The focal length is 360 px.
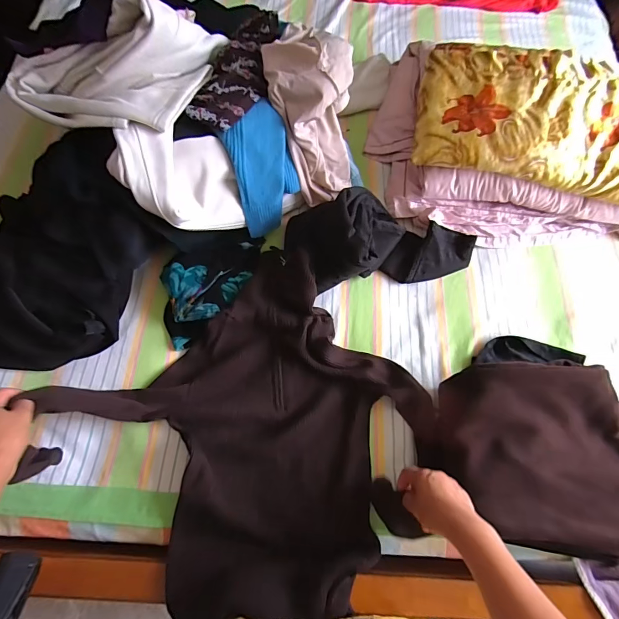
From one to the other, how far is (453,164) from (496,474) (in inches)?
23.03

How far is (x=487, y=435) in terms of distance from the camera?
0.57m

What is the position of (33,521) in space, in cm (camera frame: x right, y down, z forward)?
(-45.3, 34.7, 59.1)

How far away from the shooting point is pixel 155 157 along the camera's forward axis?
2.049ft

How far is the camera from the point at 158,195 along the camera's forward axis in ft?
2.06

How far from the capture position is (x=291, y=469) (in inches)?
24.13

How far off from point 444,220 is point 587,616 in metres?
0.74

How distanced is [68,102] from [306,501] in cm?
79.5

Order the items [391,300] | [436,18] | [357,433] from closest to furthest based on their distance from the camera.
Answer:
1. [357,433]
2. [391,300]
3. [436,18]

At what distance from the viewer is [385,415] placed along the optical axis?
26.11 inches

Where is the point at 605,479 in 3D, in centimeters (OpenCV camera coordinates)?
(45.3, 26.0, 55.3)

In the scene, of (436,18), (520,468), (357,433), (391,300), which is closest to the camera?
(520,468)

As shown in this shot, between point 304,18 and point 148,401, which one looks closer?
point 148,401

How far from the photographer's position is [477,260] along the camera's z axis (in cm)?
80.2

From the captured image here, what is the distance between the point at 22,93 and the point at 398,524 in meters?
0.99

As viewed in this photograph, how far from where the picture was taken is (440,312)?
75.4cm

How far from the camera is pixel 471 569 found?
0.39 meters

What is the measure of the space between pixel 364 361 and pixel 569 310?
1.499ft

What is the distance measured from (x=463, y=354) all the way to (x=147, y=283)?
2.171ft

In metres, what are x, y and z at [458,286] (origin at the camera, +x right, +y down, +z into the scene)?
(0.319, -0.048, 0.771)

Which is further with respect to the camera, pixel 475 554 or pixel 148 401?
pixel 148 401

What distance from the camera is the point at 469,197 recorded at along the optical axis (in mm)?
803

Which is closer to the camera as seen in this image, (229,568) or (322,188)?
(229,568)
